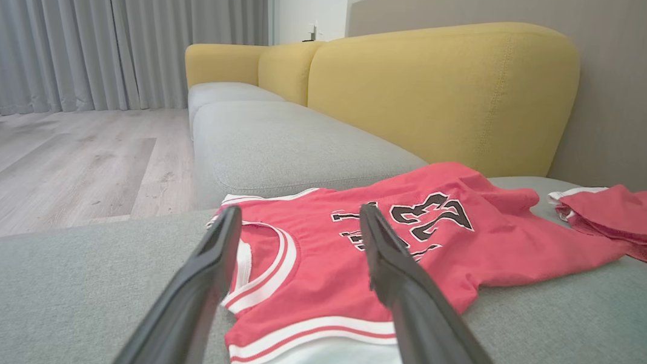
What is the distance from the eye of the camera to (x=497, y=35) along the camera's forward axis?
2.273 feet

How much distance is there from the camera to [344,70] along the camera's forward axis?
1.26 metres

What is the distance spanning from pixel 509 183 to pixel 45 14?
12.506 feet

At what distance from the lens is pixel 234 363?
0.556 feet

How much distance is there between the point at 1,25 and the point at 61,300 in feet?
12.37

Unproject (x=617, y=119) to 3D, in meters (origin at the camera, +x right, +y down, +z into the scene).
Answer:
(0.693, -0.147, 0.722)

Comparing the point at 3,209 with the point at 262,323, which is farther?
the point at 3,209

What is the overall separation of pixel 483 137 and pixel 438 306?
75.1 centimetres

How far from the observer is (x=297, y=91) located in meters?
1.71

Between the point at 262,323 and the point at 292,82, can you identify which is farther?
the point at 292,82

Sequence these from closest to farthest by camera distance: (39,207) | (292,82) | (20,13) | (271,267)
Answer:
1. (271,267)
2. (39,207)
3. (292,82)
4. (20,13)

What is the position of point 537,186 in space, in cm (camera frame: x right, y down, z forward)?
(40.1, 0.9, 57.7)

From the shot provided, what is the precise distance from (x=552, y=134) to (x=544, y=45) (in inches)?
8.95

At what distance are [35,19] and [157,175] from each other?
8.380 ft

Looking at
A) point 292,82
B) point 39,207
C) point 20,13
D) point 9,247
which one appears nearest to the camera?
point 9,247

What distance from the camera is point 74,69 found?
2708mm

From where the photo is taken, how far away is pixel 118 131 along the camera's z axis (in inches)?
84.94

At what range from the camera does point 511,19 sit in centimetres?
93.8

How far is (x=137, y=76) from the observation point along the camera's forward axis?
2972 mm

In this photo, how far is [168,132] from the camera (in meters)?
2.21

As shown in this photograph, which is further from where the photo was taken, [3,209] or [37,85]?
[37,85]

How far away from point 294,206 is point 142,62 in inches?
134.02

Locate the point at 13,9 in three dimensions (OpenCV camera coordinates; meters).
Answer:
(-2.797, -1.572, 2.354)
